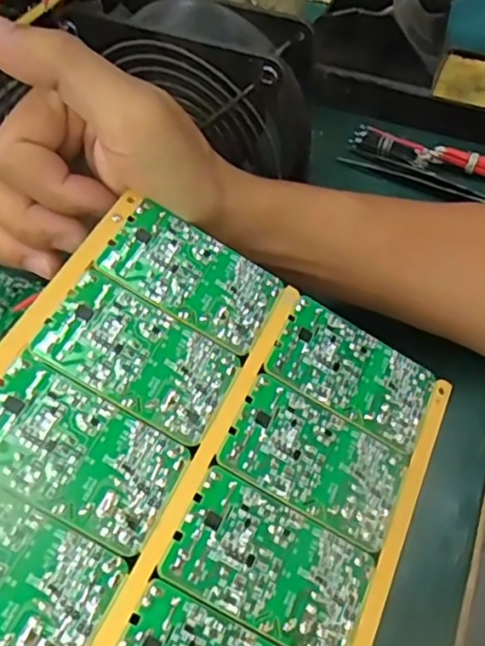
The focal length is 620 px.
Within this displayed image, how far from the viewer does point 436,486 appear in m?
0.277

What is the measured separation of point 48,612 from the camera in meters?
0.173

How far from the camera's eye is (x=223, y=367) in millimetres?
218

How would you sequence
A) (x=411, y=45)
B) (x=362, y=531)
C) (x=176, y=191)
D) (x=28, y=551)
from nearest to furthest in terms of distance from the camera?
(x=28, y=551), (x=362, y=531), (x=176, y=191), (x=411, y=45)

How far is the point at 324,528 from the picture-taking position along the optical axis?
205 millimetres

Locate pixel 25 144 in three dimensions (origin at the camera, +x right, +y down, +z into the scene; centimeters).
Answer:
(-7.6, -6.3, 22.0)

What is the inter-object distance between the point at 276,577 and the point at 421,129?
33.5 cm

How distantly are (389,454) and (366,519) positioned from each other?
0.084 ft

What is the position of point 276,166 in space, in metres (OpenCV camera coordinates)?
(0.017, -0.078, 0.306)

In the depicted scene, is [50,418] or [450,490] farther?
[450,490]

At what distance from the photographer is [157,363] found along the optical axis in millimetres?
211

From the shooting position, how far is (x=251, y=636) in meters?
0.185

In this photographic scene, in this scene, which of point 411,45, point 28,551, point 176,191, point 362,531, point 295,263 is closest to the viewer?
point 28,551

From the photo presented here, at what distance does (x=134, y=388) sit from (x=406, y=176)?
261 mm

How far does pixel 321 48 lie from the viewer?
1.362 ft

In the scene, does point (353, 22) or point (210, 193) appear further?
point (353, 22)

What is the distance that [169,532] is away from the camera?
0.190 m

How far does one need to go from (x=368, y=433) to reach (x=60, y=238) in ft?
0.444

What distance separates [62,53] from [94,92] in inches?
0.60

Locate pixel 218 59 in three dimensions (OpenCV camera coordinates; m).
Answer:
(-0.011, -0.118, 0.275)

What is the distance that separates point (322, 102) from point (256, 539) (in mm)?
334

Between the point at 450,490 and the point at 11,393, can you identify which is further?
the point at 450,490

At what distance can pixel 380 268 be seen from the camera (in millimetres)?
277
